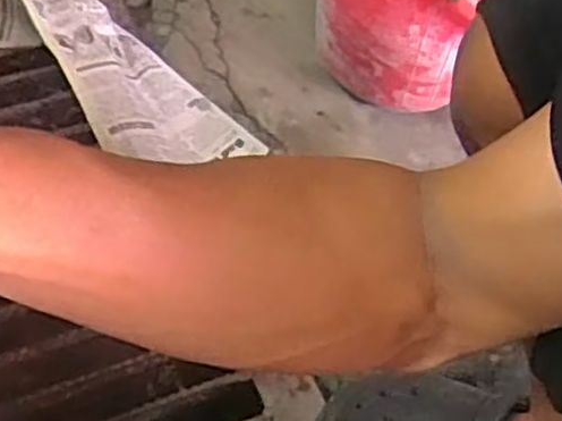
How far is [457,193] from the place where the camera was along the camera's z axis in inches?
12.79

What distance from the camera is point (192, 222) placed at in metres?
0.28

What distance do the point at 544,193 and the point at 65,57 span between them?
644mm

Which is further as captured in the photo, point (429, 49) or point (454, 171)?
point (429, 49)

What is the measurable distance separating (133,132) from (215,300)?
1.815ft

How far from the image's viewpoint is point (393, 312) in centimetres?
32.7

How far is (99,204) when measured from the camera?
26.0cm

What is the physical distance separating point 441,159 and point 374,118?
8.5 centimetres

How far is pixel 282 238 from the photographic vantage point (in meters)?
0.30

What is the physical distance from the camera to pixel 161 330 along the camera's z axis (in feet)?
0.96

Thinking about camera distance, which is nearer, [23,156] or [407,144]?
[23,156]

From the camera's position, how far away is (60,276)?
261 mm

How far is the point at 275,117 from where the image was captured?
2.885ft

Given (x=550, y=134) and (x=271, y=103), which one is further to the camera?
(x=271, y=103)

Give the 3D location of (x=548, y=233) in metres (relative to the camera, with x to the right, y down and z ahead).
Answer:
(0.099, 0.008, 0.299)

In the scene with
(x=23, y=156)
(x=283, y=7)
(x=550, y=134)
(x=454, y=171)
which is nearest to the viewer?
(x=23, y=156)

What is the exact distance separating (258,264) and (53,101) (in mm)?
659

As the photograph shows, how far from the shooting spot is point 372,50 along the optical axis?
802 millimetres

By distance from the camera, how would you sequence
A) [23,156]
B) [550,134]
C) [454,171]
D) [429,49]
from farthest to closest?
1. [429,49]
2. [454,171]
3. [550,134]
4. [23,156]

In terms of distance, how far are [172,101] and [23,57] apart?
184 mm

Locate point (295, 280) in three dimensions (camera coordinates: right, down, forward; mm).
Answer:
(5, 26, 301)

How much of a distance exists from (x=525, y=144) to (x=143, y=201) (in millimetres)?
148

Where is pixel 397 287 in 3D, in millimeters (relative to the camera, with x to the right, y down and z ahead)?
(47, 31, 325)
